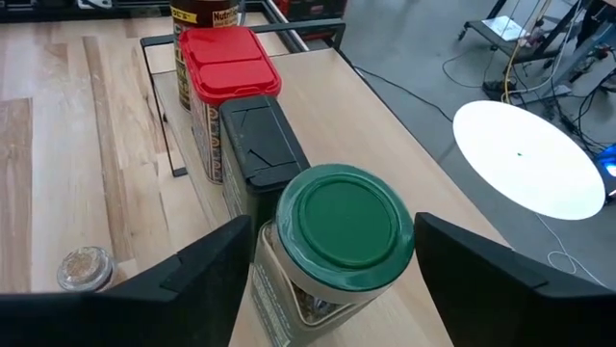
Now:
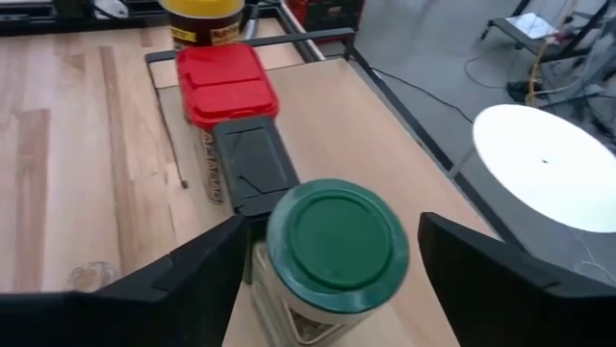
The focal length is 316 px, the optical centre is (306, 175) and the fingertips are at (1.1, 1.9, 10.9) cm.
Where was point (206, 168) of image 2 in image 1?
[209, 146]
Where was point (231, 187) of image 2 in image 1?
[241, 160]
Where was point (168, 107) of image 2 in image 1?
[164, 93]
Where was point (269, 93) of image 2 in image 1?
[271, 72]
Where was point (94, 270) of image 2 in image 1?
[89, 255]
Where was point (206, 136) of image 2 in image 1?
[212, 112]
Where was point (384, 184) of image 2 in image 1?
[383, 172]
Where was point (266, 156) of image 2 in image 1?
[272, 132]
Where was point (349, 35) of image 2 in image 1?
[339, 26]
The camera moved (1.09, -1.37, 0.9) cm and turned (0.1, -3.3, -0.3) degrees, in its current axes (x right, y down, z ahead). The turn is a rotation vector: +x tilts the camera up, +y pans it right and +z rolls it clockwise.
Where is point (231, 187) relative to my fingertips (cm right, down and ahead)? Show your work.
In image 1: (241, 160)
Lens distortion: small
With the camera's turn undone = (241, 160) rotated by (-0.1, 3.3, 0.3) degrees = (260, 160)
Disparity in x = 260 - 231 = 29 px
Pixels from centre = 260 - 306 = -46 px
Depth = (focal length · move right - pixels from centre · move ahead) / disparity = (316 · 1.09 - (-46) · 0.9) / 29 = (344.44 - (-41.4)) / 29 = 385.84 / 29 = 13.3 cm
Right of the camera = (x - centre x) · depth / focal length = (231 - 306) · 13.3 / 316 = -3.2 cm
Down from the camera = (y - centre y) · depth / focal length = (187 - 175) · 13.3 / 316 = 0.5 cm
Offset = (right, down, depth) - fingertips = (-3.2, 0.5, 13.3) - (1.1, 1.9, 10.9) = (-4.3, -1.4, 2.4) cm
Between the fingers? no
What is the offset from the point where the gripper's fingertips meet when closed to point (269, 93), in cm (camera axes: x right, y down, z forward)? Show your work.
In image 1: (271, 72)
Lens distortion: small
With the camera's turn undone = (271, 72) rotated by (-0.1, 3.3, 0.3) degrees = (290, 73)
Disparity in x = 290 - 269 = 21 px
Pixels from centre = 290 - 306 = -16 px
Depth = (focal length · move right - pixels from centre · move ahead) / disparity = (316 · 1.09 - (-16) · 0.9) / 21 = (344.44 - (-14.4)) / 21 = 358.84 / 21 = 17.1 cm
Right of the camera = (x - centre x) · depth / focal length = (269 - 306) · 17.1 / 316 = -2.0 cm
Down from the camera = (y - centre y) · depth / focal length = (93 - 175) · 17.1 / 316 = -4.4 cm
Offset = (right, down, depth) - fingertips = (-2.0, -4.4, 17.1) - (1.1, 1.9, 10.9) = (-3.1, -6.3, 6.2) cm
Between the fingers? no
